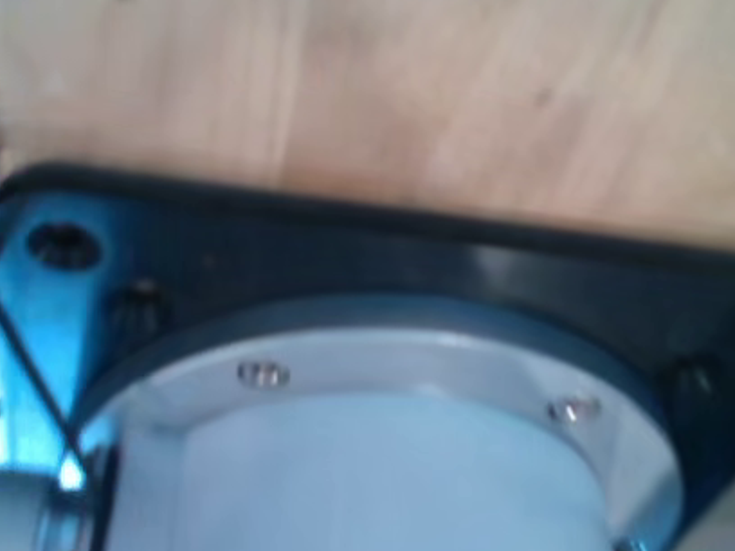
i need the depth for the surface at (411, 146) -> Approximately 168 mm.
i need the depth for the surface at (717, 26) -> Approximately 153 mm.
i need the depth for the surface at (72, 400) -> Approximately 206 mm.
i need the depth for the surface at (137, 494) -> Approximately 188 mm.
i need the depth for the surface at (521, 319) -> Approximately 186 mm.
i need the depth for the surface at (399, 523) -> Approximately 173 mm.
